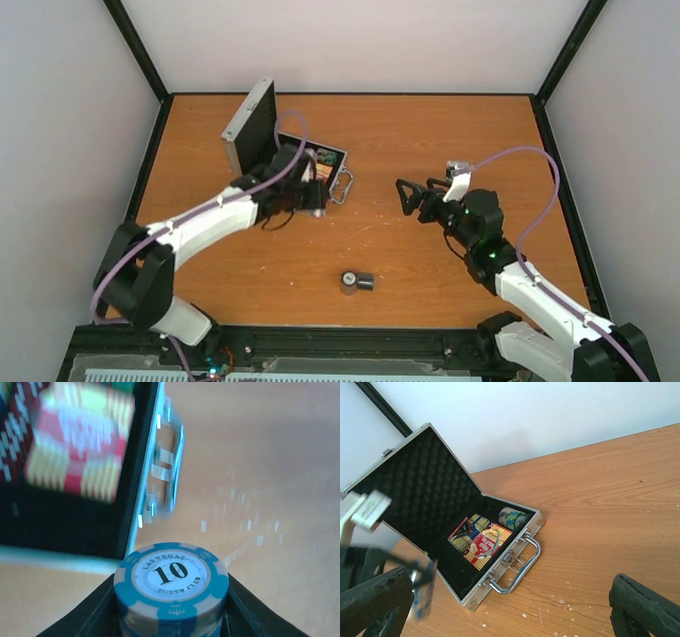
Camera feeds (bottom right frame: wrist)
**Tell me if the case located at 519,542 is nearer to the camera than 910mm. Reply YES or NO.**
YES.

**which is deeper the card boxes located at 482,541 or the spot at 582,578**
The card boxes located at 482,541.

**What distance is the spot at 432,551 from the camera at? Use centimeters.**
45.9cm.

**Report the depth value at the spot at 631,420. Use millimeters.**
453mm.

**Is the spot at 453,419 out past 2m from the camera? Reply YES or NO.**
NO.

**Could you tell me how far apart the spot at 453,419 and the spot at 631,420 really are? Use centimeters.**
50.4cm.

